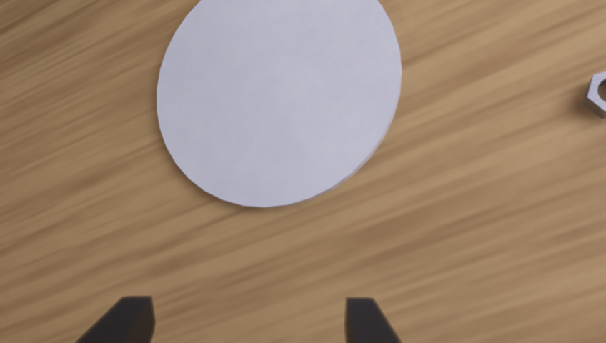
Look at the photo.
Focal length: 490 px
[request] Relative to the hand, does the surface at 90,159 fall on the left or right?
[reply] left
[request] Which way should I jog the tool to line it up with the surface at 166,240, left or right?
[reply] left
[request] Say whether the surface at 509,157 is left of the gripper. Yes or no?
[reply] no
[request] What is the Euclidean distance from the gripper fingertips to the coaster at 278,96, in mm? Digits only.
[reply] 100
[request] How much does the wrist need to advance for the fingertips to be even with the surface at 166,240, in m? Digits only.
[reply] 0.081
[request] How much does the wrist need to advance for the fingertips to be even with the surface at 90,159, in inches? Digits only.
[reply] 4.4
